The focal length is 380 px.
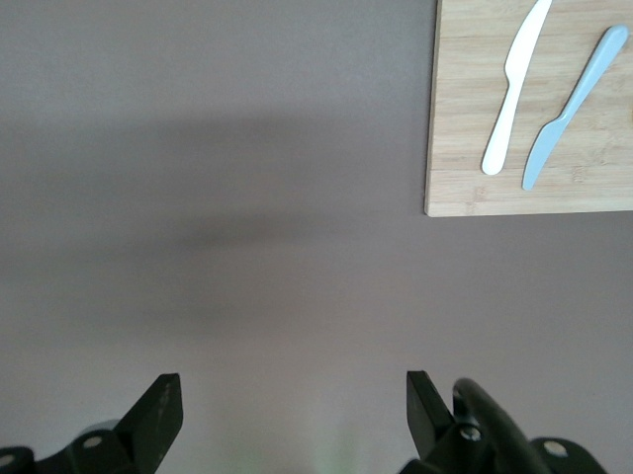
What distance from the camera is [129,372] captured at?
0.527 metres

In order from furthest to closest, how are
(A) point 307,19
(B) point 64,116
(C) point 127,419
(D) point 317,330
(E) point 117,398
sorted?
(E) point 117,398, (D) point 317,330, (B) point 64,116, (A) point 307,19, (C) point 127,419

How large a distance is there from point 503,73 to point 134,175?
16.24 inches

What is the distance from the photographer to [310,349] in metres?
0.518

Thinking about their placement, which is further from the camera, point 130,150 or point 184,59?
point 130,150

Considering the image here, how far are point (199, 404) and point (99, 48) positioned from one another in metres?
0.465

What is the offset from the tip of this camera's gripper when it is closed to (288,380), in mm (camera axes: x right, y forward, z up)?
(-32, 373, -140)

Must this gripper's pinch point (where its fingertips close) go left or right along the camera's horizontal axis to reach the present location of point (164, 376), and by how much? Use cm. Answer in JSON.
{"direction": "left", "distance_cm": 5.0}

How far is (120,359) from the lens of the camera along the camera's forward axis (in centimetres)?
51.9

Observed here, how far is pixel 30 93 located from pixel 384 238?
41.8 centimetres

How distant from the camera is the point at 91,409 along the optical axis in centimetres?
54.9

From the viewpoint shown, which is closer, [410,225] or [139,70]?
[139,70]

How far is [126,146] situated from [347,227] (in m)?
0.266

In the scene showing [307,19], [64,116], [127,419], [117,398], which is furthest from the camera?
[117,398]

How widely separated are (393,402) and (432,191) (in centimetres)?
31.7

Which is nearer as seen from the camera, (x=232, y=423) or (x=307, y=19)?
(x=307, y=19)

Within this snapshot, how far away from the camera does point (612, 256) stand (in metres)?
0.474

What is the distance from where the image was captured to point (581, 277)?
1.590ft

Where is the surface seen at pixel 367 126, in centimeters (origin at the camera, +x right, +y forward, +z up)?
(5.3, 41.7, 12.2)

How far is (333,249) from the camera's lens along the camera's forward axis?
1.535 ft

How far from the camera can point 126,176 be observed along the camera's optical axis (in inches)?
17.01

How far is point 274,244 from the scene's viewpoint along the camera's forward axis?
1.523 ft

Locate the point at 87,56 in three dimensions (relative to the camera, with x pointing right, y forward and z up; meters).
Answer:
(-0.237, 0.389, 0.187)

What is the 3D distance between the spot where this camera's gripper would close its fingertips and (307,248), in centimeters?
30.6

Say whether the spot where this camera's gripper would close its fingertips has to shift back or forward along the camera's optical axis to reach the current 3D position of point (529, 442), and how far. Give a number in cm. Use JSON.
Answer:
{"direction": "back", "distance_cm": 6.8}

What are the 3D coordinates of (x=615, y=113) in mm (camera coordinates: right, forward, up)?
(315, 403, 134)

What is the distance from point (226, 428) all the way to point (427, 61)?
55.6cm
